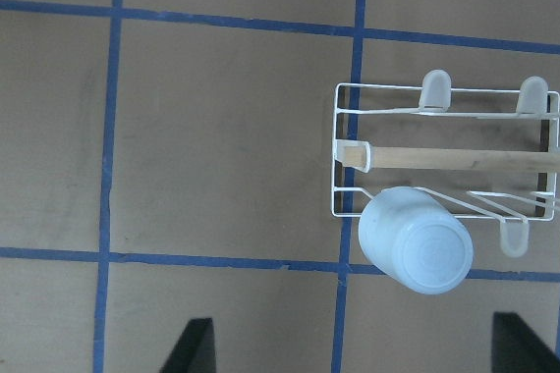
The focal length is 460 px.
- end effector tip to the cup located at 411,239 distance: 156 millimeters
